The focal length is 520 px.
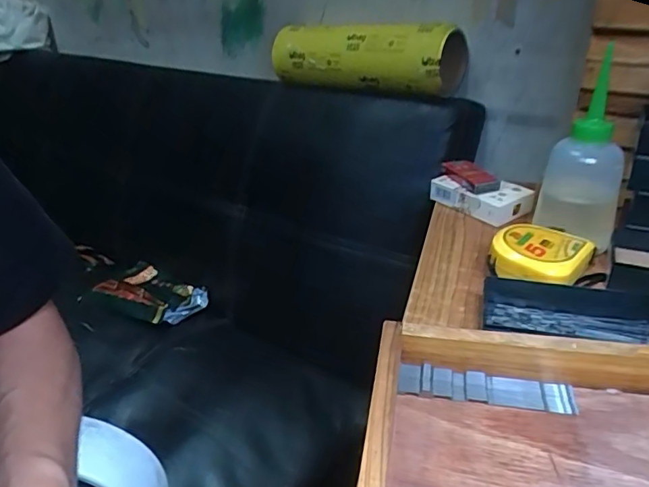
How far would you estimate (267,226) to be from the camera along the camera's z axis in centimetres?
97.2

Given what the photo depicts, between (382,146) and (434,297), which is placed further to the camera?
(382,146)

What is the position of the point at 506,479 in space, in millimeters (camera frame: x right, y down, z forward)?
(93, 121, 265)

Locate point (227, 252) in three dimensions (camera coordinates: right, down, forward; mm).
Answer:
(-198, 19, 1060)

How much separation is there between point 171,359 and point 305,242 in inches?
11.83

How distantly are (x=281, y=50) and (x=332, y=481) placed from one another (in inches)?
28.44

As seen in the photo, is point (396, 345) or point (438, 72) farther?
point (438, 72)

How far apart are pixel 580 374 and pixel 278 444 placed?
49.2 centimetres

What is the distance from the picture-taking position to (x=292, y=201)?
91.6cm

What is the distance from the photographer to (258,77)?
1040mm

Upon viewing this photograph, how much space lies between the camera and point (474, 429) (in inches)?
11.53

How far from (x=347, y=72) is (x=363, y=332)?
0.45 meters

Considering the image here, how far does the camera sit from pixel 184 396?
2.583ft

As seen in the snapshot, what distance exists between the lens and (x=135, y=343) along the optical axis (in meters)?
0.92

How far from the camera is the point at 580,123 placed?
41.7 cm

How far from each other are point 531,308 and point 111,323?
787 millimetres

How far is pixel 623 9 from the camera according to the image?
0.46m

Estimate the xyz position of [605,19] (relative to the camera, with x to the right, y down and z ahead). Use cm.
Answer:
(25.1, -19.9, 46.3)

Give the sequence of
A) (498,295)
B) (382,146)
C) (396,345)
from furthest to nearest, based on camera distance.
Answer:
(382,146)
(498,295)
(396,345)

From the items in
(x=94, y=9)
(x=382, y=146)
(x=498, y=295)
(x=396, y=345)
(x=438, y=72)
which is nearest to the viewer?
(x=396, y=345)

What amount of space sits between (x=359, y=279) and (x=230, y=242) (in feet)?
1.01

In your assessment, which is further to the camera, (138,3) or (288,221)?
(138,3)

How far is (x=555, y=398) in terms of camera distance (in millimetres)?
307
